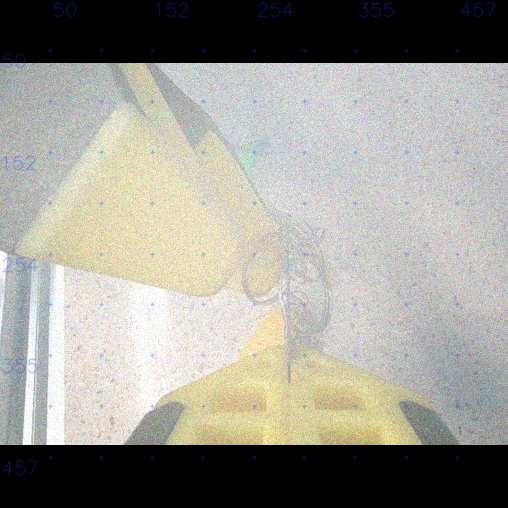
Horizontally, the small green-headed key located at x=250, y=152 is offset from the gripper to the left.
